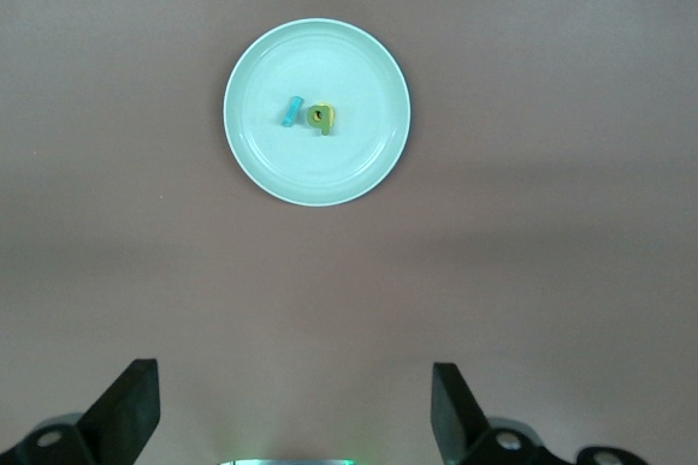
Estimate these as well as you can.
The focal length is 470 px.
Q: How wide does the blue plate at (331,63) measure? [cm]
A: 19.9 cm
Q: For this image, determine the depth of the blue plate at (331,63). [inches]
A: 19.6 in
